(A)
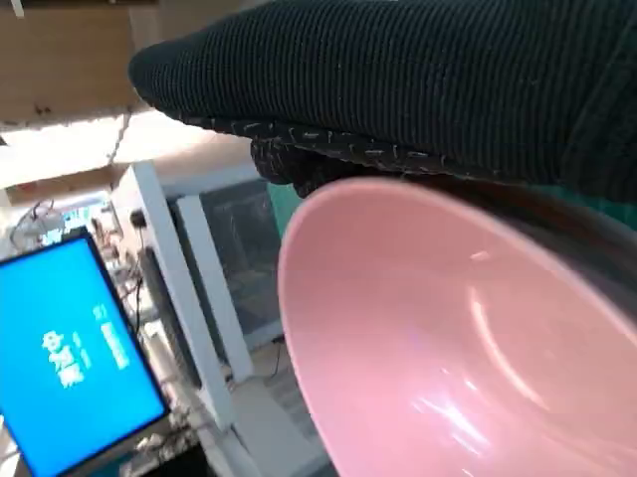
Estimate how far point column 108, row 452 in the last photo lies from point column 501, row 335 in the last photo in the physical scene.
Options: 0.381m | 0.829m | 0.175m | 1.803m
0.829m
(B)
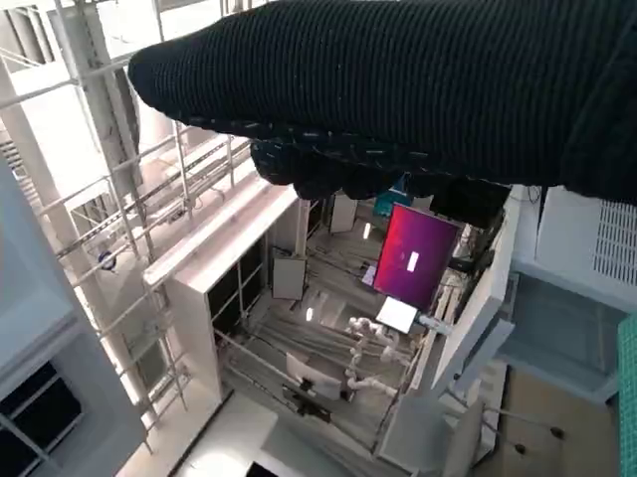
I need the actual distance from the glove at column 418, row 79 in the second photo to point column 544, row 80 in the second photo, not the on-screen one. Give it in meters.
0.017m
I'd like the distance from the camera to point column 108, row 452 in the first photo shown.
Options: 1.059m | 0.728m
0.728m
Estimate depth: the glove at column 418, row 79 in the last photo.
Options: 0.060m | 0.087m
0.060m
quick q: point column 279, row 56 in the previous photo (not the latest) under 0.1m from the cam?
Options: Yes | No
Yes
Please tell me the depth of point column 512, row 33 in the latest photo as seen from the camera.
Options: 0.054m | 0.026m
0.054m
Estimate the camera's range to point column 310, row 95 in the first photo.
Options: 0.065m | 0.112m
0.065m
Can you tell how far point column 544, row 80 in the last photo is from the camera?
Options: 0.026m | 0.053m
0.053m
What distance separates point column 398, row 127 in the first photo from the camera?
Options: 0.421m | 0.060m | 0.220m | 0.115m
0.060m
